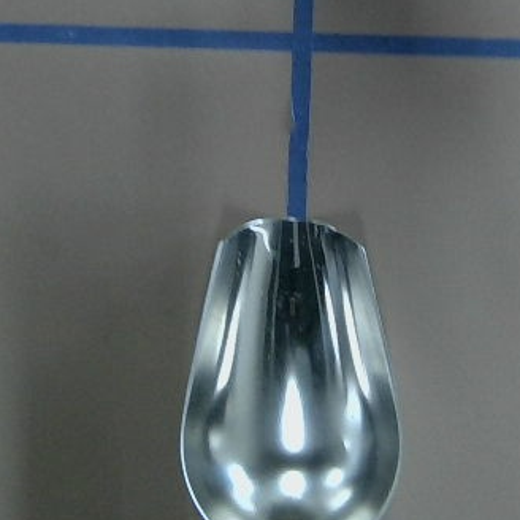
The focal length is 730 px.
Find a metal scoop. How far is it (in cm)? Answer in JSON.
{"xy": [290, 419], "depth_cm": 33.0}
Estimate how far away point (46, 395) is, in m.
0.36
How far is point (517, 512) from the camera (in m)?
0.36
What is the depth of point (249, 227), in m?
0.36
